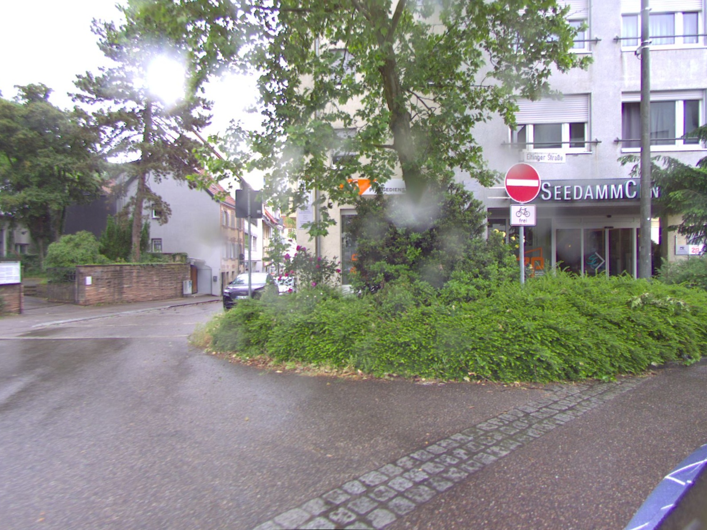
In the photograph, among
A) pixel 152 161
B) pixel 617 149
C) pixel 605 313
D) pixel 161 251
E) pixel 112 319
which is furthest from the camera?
pixel 161 251

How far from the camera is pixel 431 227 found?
770cm

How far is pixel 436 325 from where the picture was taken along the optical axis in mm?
6114

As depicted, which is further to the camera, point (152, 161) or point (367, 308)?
point (152, 161)

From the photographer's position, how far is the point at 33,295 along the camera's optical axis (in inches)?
810

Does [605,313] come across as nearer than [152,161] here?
Yes

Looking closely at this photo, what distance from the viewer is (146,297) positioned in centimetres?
2506

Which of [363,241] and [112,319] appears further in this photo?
[112,319]

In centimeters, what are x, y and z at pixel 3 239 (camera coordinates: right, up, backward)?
(-2370, 169, -2836)

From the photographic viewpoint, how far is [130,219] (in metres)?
27.2

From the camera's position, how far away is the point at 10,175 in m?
24.7

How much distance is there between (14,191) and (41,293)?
9.08 metres

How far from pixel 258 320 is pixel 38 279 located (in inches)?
977

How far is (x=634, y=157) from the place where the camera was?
9.98m

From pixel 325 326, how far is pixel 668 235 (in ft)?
44.5

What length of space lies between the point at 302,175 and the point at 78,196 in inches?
1070

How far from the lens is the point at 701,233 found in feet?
30.5

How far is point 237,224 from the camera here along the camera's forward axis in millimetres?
37305

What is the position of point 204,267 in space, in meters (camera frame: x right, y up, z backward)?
(-11.26, -0.16, -32.53)

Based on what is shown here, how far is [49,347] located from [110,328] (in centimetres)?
314

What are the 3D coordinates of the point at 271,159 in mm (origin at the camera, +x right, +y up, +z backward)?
(-1456, 1805, -7699)

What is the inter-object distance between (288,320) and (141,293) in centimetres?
2068

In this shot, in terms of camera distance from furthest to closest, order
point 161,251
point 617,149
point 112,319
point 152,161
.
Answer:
point 161,251 → point 152,161 → point 112,319 → point 617,149
